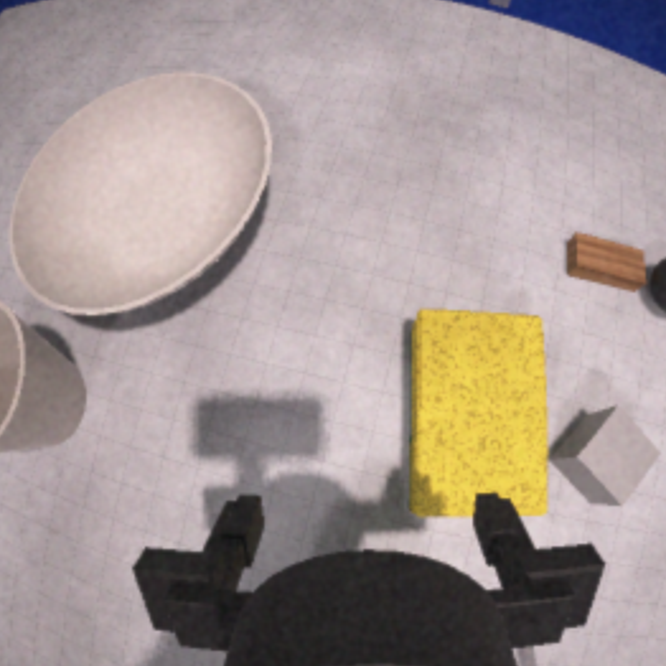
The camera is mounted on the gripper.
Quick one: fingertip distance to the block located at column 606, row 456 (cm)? around 14.4cm
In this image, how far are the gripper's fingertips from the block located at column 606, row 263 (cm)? around 22.4cm
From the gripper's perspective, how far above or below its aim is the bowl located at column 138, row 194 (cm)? up by 11.9cm
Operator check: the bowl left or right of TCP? left
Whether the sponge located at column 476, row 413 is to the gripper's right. yes
